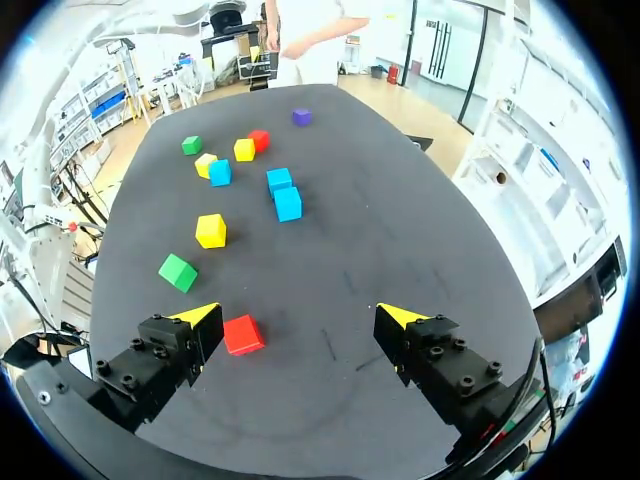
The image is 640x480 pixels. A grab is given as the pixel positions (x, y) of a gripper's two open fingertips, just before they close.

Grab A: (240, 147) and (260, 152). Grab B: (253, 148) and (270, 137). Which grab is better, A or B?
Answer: A

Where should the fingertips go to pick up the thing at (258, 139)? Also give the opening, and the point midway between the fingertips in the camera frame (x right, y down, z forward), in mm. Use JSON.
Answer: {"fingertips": [[227, 154], [265, 152]], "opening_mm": 73, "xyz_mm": [-110, -145, 356]}

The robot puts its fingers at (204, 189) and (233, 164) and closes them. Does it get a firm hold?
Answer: Yes

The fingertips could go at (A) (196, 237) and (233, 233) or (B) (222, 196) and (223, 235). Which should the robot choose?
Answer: A

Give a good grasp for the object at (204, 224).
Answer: [[196, 243], [231, 239]]

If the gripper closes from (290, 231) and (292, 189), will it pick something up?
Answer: No

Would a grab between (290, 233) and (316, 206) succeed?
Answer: No

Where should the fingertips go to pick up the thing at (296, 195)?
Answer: [[269, 211], [307, 206]]

